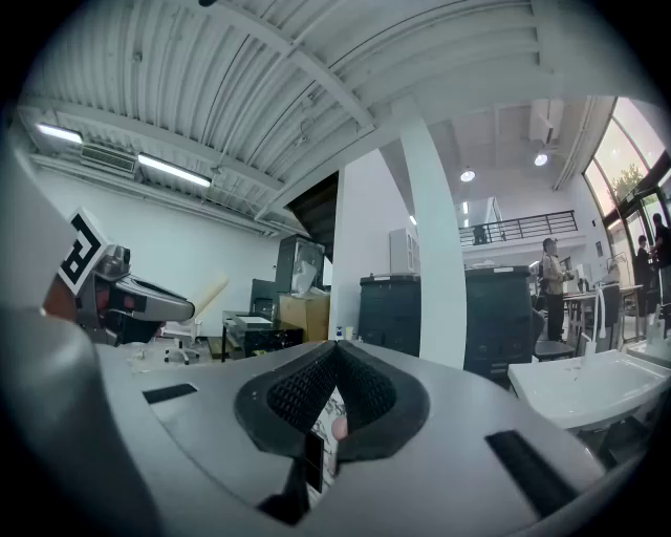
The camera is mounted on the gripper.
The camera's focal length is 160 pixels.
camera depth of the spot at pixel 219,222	3.07 metres
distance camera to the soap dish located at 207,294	0.19 metres
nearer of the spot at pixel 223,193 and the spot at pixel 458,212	The spot at pixel 223,193
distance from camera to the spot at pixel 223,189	2.45 metres
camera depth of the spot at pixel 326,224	2.84 metres
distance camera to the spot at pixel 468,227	4.85 metres
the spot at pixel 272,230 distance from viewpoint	3.55 metres
